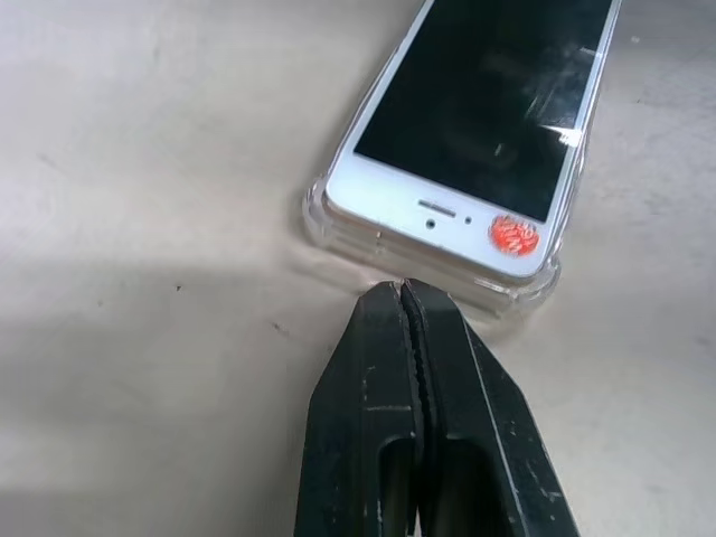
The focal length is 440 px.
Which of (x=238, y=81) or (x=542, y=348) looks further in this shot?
(x=238, y=81)

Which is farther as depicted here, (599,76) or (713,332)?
(599,76)

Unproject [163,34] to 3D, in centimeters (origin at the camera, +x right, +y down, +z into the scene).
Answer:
(-6.3, -7.7, 14.2)

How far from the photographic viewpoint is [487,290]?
10.3 cm

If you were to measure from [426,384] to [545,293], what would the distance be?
0.054 m

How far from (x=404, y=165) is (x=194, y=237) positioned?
2.18 inches

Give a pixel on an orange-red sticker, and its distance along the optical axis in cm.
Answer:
[516, 236], 10.5 cm

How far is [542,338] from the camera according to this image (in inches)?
3.95

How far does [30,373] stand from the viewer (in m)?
0.091

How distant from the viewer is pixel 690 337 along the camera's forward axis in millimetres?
103

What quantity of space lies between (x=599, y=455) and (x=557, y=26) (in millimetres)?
126

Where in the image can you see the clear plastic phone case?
[335,229]

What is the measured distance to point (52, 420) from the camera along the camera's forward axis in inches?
3.44

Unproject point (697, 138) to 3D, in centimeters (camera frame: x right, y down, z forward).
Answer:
(10.2, -4.0, 13.1)

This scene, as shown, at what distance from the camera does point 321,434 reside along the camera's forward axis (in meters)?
0.059

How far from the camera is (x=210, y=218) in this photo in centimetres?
11.1

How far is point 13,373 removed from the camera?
0.299ft

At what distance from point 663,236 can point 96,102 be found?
0.162m

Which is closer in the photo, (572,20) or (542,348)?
(542,348)
